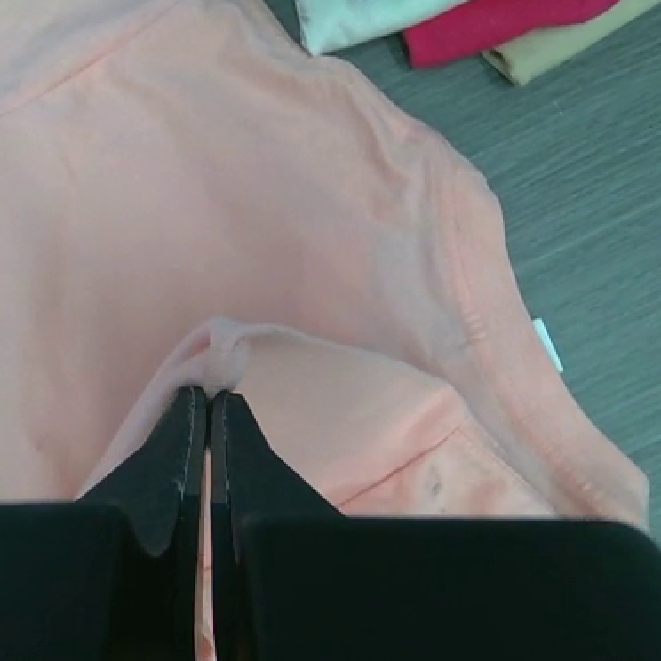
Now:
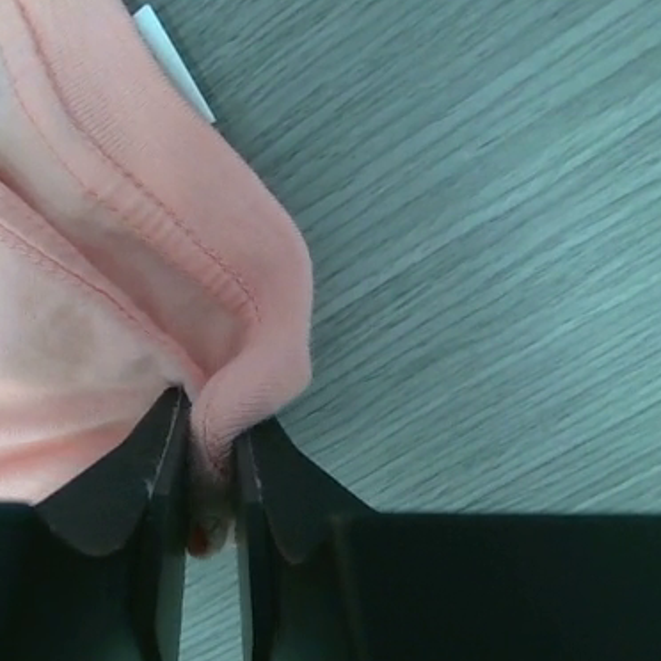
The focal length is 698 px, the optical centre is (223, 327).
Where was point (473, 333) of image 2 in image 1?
[660, 489]
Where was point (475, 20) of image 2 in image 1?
out of view
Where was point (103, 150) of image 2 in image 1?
[498, 375]
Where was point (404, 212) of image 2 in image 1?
[633, 426]
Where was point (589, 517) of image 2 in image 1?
on the gripper
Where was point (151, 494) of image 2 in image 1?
on the gripper
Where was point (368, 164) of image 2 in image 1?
[619, 402]
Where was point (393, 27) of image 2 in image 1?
[636, 345]
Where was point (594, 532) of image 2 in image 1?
on the gripper
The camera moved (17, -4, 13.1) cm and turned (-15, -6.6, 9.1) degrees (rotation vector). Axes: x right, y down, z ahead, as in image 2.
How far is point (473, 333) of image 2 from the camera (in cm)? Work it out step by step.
Match in image 1: (660, 489)
Lens distortion: small
Without the rotation = (660, 489) rotated by (15, 6.6, -9.1) degrees = (781, 227)
Parallax in x = 781 − 473 = 308 px
Pixels from centre = 781 − 223 = 558 px
Depth = (focal length × move right − pixels from centre × move ahead) ÷ parallax = (698 × 17 − 558 × 13.1) ÷ 308 = (11866 − 7309.8) ÷ 308 = 4556.2 ÷ 308 = 14.8 cm
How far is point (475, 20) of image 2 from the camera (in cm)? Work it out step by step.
Match in image 1: out of view, so can't triangulate
Estimated depth ≈ 12.8 cm
